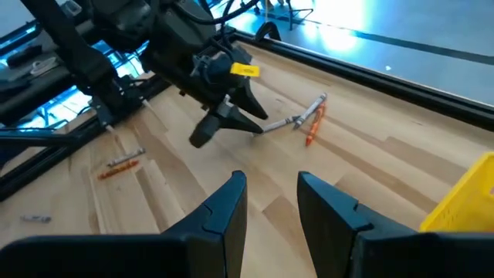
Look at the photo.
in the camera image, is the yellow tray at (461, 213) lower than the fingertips yes
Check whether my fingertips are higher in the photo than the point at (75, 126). no
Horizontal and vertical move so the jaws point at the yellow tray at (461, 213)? 0.201m to the right, then 0.103m down
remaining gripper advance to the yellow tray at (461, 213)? 0.112m
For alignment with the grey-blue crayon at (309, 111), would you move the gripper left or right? right
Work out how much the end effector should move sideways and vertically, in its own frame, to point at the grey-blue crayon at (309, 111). 0.088m to the right, then 0.052m down
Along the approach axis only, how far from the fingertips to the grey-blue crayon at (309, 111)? 0.323m
